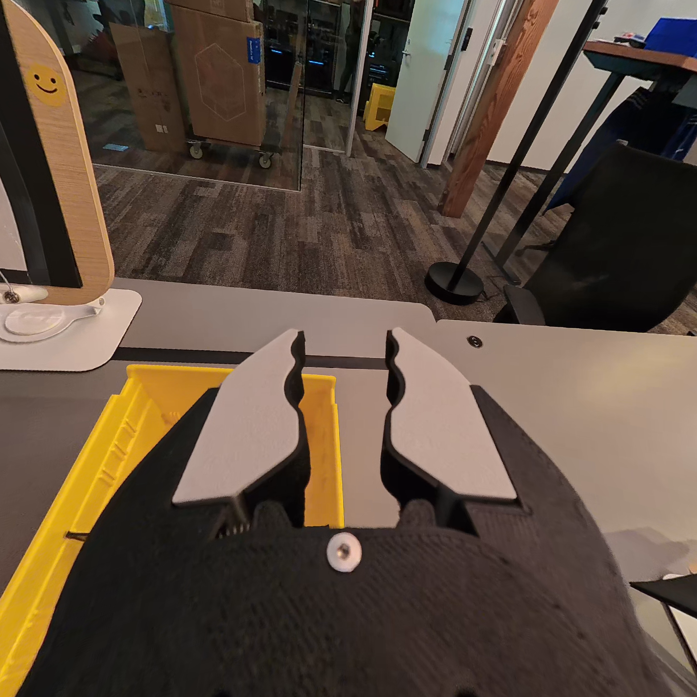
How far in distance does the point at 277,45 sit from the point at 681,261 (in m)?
4.761

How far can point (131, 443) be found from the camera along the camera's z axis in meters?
0.292

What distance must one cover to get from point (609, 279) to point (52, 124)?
4.146ft

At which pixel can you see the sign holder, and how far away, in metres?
(75, 188), 0.261 metres

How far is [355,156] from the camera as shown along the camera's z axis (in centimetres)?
347.6

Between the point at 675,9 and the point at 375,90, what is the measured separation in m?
3.348

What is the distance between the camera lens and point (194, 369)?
0.995ft

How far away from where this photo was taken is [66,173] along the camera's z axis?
254 millimetres

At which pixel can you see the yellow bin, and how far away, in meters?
(113,452), 0.266 meters

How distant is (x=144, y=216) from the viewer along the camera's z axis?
1909 millimetres

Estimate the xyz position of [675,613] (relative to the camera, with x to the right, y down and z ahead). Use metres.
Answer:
(0.393, 0.319, 0.352)

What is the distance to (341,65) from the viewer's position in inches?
172.19

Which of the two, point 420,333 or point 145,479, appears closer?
point 145,479

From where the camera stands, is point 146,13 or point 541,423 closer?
point 541,423

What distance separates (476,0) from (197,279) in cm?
352.6

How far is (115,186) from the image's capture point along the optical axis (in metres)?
2.096

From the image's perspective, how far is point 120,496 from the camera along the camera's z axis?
6.3 cm

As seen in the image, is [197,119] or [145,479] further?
[197,119]

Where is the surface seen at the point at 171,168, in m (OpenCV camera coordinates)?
(-1.473, -1.494, 2.428)
